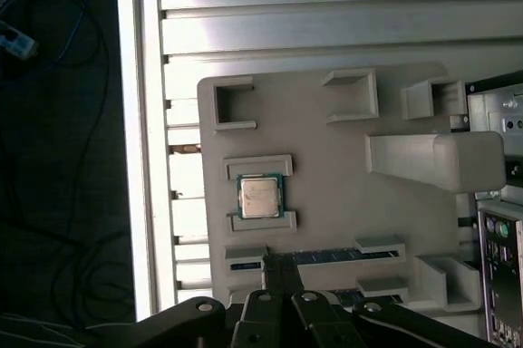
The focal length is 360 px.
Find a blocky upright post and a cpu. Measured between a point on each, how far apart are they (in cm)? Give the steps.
Blocky upright post: at (435, 160), depth ≈ 18.5 cm
Cpu: at (257, 197), depth ≈ 29.5 cm
Difference in the image plane ≈ 9.8 cm
Depth difference = 29.5 - 18.5 = 11.0 cm
Total distance = √(difference in the image plane² + depth difference²) = √(9.8² + 11.0²) = 14.7 cm
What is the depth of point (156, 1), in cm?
31.5
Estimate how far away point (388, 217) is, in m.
0.311
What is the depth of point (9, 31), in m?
1.118
